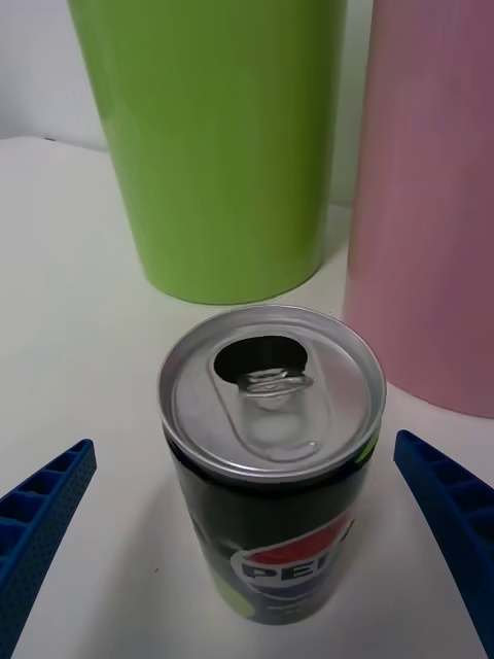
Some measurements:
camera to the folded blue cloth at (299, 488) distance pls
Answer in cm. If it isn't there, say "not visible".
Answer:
not visible
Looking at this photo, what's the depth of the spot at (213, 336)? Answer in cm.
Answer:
10.3 centimetres
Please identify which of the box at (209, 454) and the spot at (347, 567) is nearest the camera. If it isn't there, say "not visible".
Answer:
not visible
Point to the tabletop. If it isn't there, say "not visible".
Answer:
(73, 340)
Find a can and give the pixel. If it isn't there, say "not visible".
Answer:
(270, 462)
